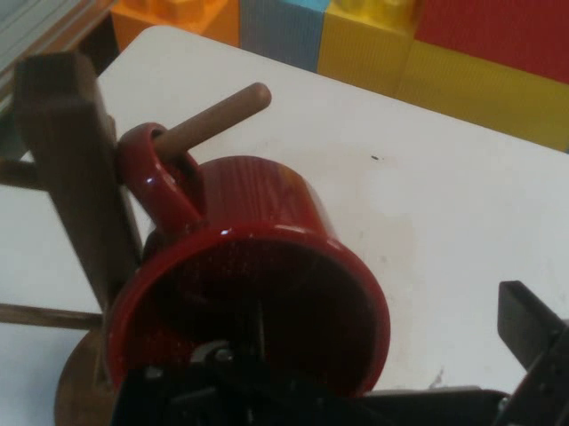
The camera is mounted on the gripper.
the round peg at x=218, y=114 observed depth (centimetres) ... 18.0
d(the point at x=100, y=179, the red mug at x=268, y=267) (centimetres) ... 8.4
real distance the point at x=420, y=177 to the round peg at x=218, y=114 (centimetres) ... 41.3
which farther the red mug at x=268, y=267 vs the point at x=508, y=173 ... point at x=508, y=173
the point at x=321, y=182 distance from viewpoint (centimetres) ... 54.7
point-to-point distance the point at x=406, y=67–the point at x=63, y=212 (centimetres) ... 81.1
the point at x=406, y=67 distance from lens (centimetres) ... 91.3
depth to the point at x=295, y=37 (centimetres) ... 95.5
